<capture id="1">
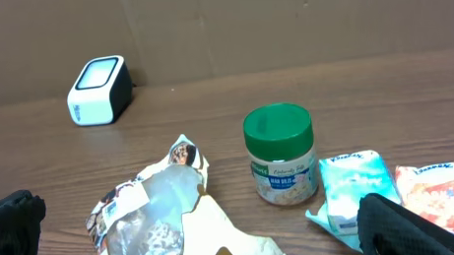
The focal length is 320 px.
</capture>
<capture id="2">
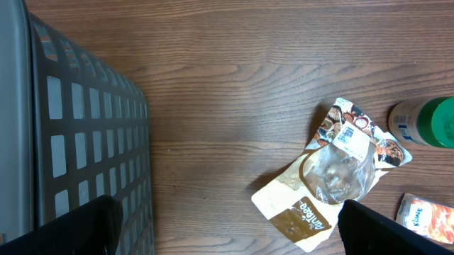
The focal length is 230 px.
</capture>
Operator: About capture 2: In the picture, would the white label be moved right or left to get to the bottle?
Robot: right
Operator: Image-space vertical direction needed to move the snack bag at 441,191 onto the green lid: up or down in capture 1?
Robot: up
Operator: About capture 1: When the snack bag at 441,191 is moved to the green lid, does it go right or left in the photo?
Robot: left
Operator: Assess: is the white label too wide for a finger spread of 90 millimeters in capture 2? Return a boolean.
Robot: False
